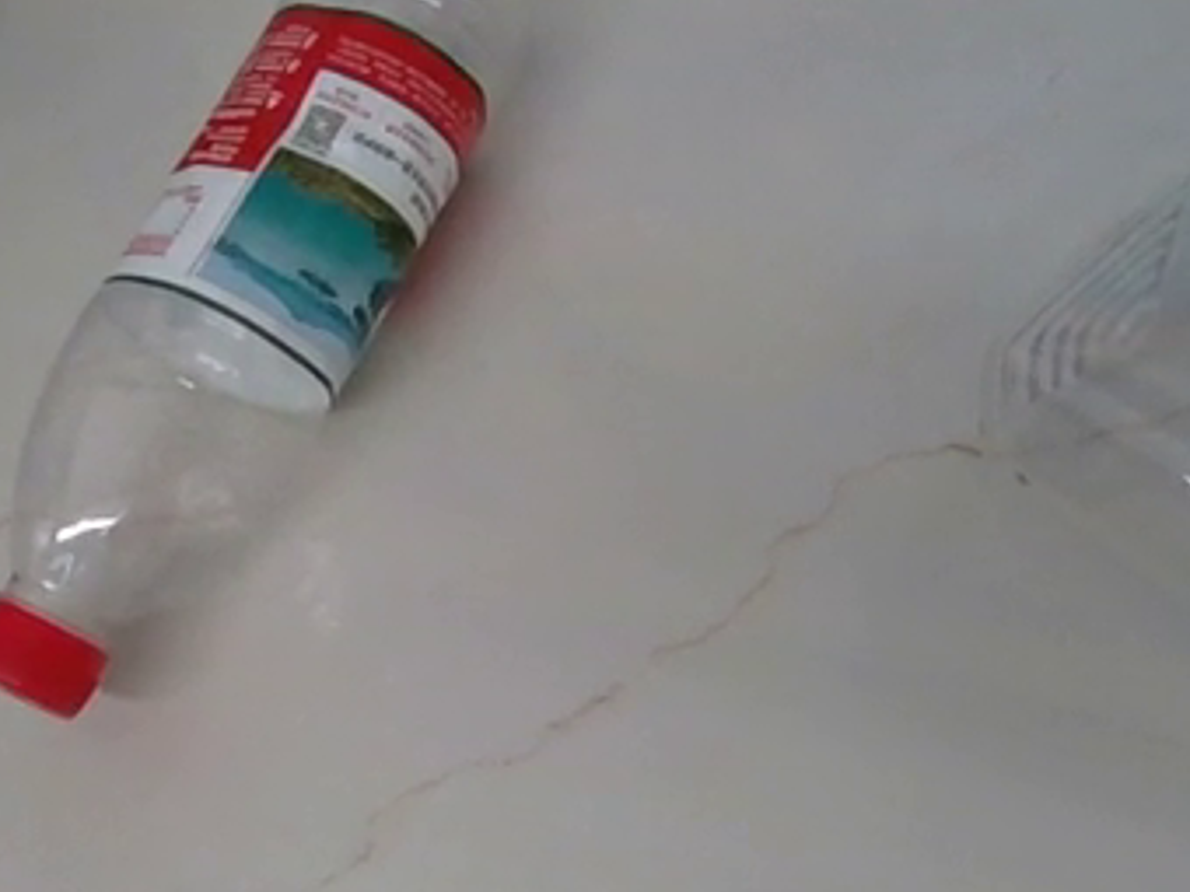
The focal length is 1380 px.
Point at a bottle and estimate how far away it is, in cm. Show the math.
Location: (208, 355)
Endpoints: (126, 249), (345, 381)
Size in pixels = √((345 - 126)² + (381 - 249)²) = 256 px
Actual size ≈ 6.4 cm
Distance from the camera = focal length × actual size / size in pixels = 1380 × 6.4 / 256 = 34.5 cm
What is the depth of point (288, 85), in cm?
34.6
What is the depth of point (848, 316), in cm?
32.6
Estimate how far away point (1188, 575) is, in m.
0.273
